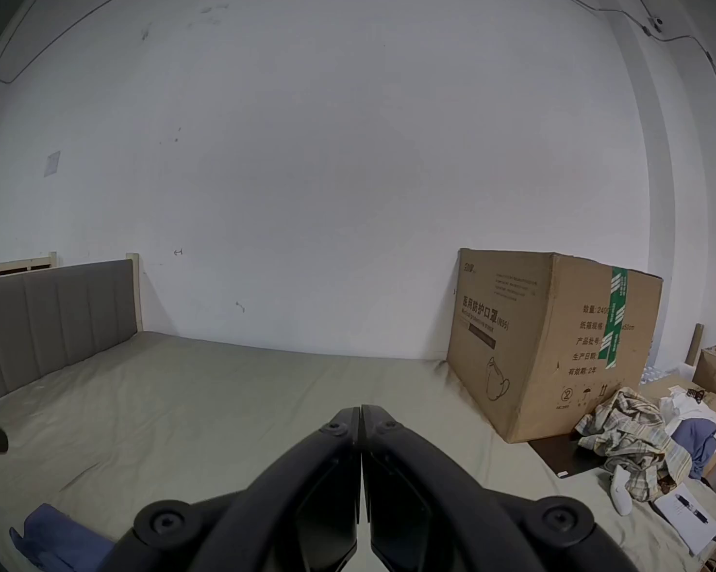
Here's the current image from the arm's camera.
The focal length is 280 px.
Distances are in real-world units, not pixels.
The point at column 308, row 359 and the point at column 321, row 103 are 109.3 cm apart.
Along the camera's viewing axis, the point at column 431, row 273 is 113.7 cm out.
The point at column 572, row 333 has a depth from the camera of 53.2 cm.
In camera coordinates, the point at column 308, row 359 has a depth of 107.0 cm.
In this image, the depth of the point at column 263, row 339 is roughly 116.5 cm.
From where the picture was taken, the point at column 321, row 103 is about 102.9 cm away.
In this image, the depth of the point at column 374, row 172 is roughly 107.7 cm.
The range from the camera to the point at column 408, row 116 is 103.8 cm.
